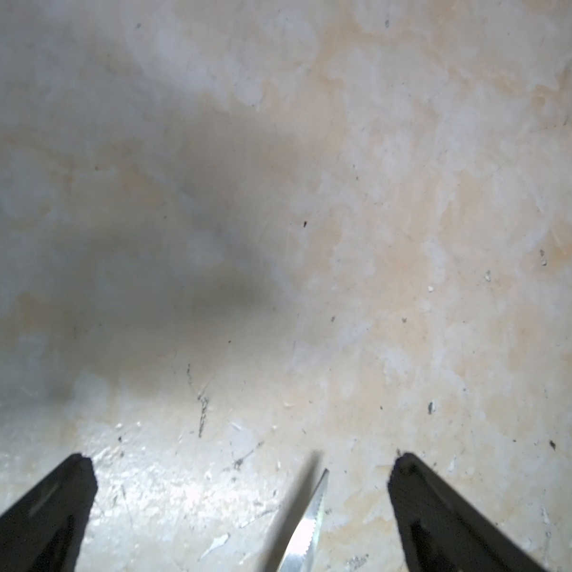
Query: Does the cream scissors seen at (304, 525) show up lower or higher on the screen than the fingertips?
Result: lower
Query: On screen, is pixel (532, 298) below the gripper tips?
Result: no
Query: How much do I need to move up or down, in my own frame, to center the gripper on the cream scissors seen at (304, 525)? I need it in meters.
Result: 0.075 m down
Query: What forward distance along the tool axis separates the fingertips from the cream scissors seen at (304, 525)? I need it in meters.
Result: 0.025 m
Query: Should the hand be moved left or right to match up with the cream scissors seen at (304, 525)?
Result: right
